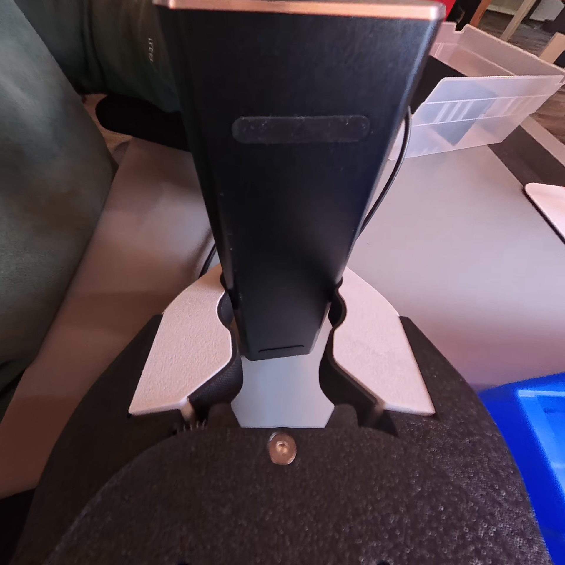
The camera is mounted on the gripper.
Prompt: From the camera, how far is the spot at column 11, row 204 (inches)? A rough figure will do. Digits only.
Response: 6

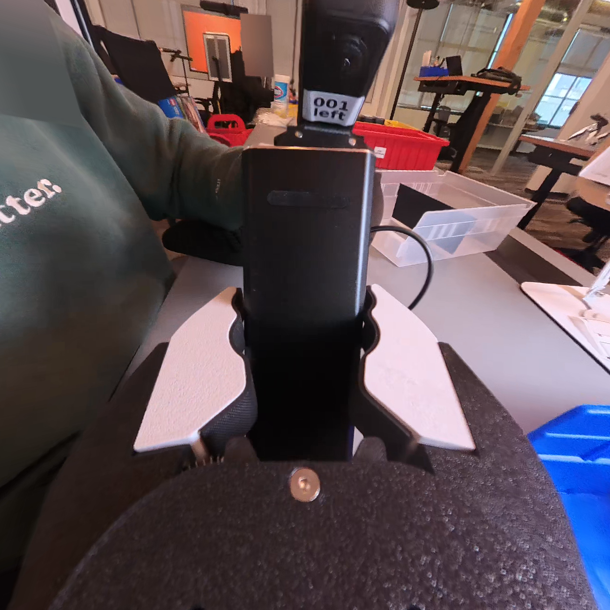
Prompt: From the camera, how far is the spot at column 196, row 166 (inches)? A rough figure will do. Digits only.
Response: 13

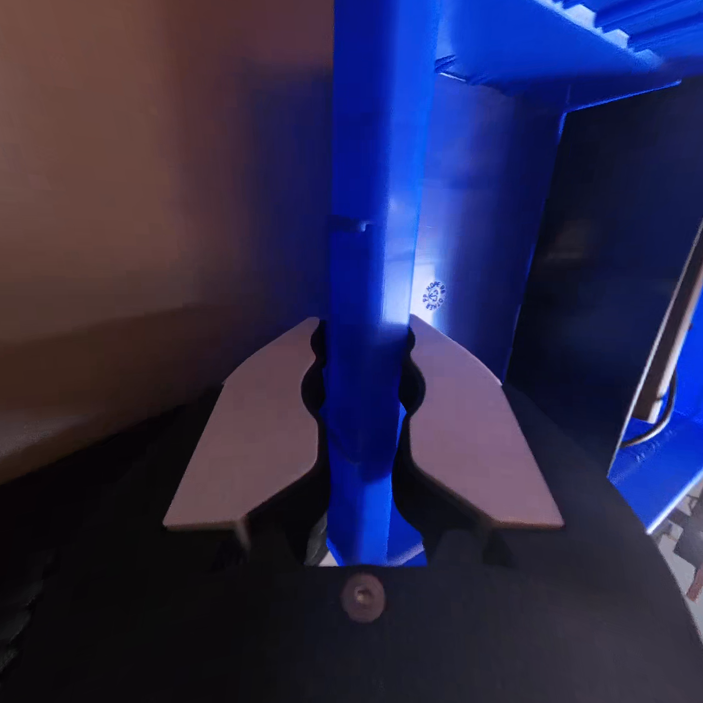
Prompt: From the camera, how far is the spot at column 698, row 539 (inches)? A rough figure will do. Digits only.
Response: 61

